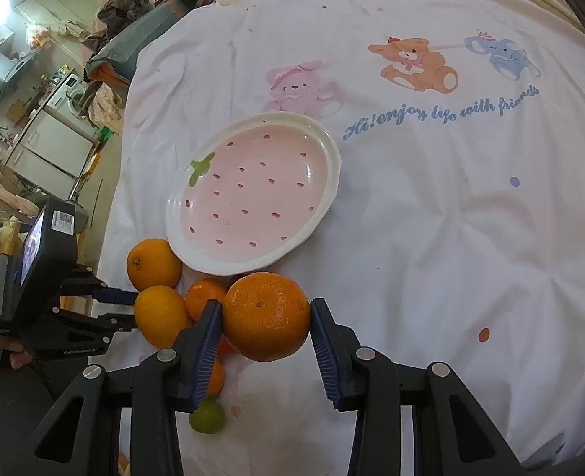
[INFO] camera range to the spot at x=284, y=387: 6.7 inches.
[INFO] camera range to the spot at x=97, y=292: 8.3 inches.
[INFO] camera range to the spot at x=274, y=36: 15.3 inches.
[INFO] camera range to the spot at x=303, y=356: 7.1 inches.
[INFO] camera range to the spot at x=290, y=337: 4.0 inches.
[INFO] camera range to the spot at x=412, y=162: 8.2 inches.
